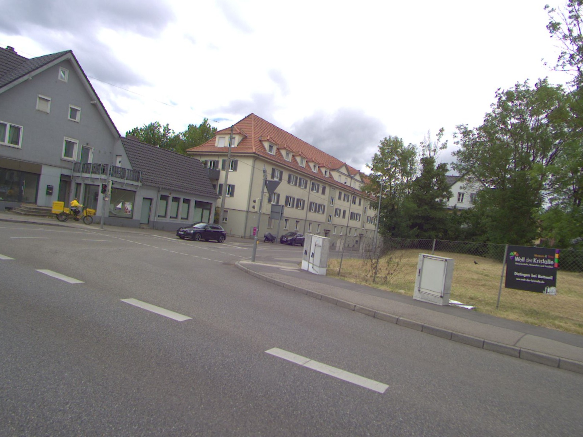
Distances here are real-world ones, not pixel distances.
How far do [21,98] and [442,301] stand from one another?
2967 centimetres

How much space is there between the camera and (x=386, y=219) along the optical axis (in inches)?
1413

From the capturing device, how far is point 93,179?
2714 centimetres

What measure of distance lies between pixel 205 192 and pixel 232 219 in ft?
22.9

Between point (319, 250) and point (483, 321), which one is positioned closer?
point (483, 321)

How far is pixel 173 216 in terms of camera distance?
107 feet

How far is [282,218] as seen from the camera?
42.0 m

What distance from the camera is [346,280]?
12.0 meters

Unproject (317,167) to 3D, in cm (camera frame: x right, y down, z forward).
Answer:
(410, -749, 5533)

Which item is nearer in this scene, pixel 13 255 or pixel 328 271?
pixel 13 255

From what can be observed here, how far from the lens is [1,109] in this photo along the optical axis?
2451cm

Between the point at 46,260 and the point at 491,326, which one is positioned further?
the point at 46,260

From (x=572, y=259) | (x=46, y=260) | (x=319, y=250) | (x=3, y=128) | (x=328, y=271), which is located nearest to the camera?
(x=46, y=260)

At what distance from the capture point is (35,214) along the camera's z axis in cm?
2513

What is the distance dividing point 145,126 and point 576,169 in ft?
132

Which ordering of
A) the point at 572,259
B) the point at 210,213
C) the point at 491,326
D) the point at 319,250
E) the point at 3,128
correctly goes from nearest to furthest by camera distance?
the point at 491,326
the point at 319,250
the point at 3,128
the point at 572,259
the point at 210,213

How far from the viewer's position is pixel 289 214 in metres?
48.7

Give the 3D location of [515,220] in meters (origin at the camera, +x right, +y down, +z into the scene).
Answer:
(18.29, 0.17, 29.11)

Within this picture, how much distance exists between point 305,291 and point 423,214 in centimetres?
3114

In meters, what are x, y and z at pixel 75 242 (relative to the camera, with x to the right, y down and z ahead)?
(-8.65, 0.94, 14.54)

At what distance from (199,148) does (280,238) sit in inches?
589

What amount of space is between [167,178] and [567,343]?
1223 inches

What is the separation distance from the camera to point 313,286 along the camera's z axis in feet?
31.1
